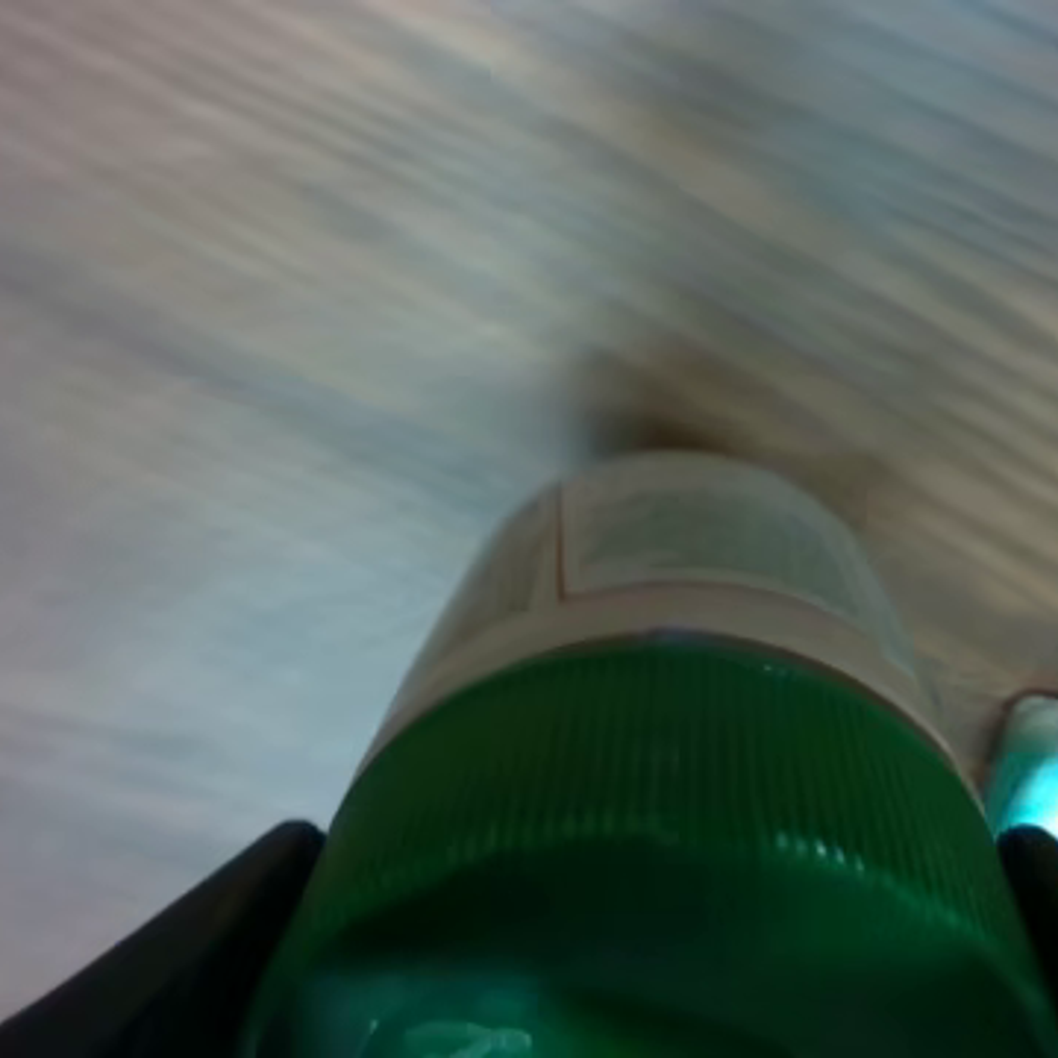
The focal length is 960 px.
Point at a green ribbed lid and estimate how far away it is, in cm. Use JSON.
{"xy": [662, 865], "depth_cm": 6.4}
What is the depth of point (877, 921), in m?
0.066
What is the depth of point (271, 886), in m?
0.078
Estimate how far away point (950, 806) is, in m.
0.079
